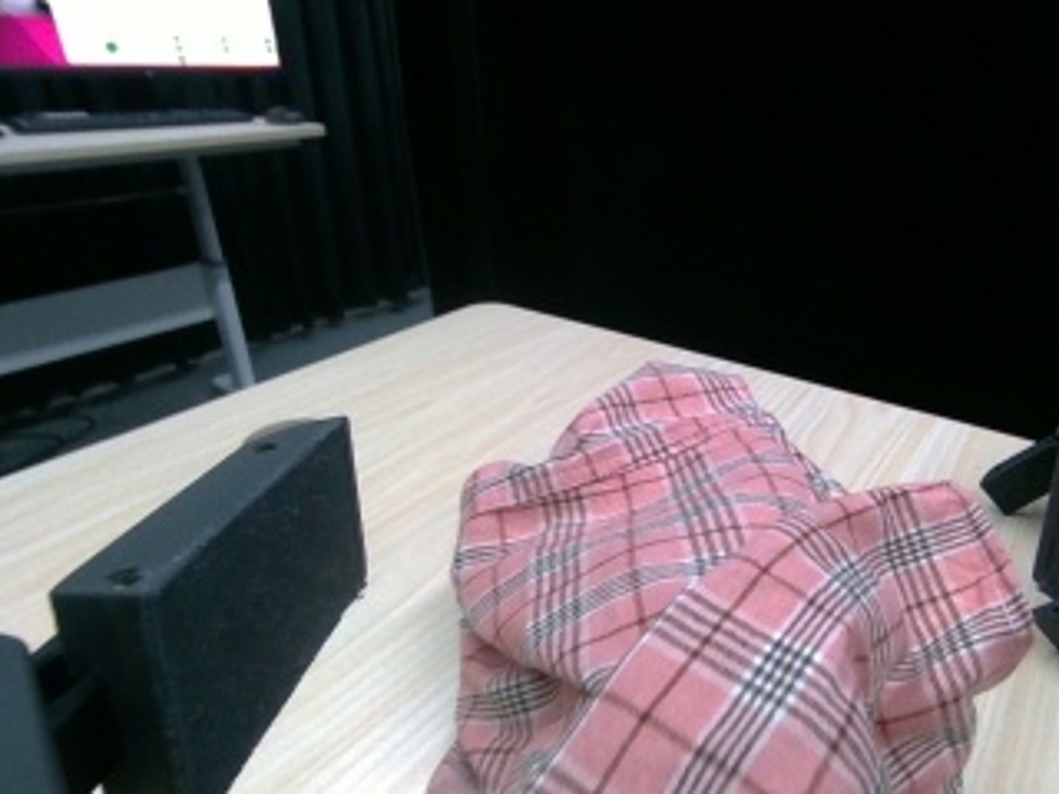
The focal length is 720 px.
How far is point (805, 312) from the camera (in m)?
1.353
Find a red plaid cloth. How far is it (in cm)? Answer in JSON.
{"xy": [746, 626], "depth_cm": 15.3}
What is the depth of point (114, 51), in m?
1.580
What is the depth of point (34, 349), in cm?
166.0
